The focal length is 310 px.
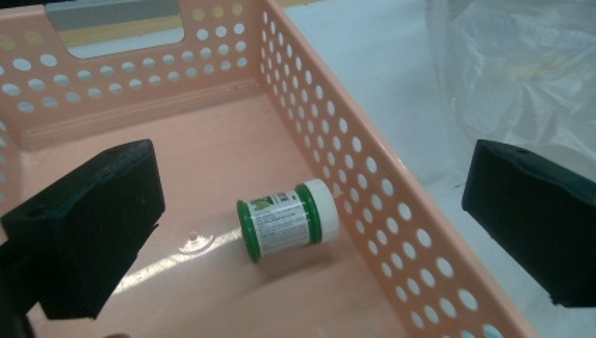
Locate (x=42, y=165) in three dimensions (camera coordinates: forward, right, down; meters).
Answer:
(0.219, -0.185, -0.003)

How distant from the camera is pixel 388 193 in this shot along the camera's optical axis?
0.514ft

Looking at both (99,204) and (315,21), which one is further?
(315,21)

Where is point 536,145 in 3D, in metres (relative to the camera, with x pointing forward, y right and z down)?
(0.273, 0.214, -0.021)

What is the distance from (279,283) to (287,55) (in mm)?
154

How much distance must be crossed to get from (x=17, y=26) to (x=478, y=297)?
0.958ft

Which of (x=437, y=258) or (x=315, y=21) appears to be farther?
(x=315, y=21)

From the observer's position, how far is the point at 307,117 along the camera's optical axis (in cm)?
21.6

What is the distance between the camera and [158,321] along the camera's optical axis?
17.1 cm

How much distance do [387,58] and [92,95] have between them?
0.908ft

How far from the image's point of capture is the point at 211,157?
0.237 metres

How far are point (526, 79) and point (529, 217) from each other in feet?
1.114

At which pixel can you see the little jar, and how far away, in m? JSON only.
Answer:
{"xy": [287, 218], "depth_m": 0.174}

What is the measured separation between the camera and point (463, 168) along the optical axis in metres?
0.254

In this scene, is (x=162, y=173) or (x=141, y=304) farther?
(x=162, y=173)

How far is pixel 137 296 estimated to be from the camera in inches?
6.99

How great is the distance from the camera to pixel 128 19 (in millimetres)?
211

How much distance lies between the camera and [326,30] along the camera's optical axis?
0.346m
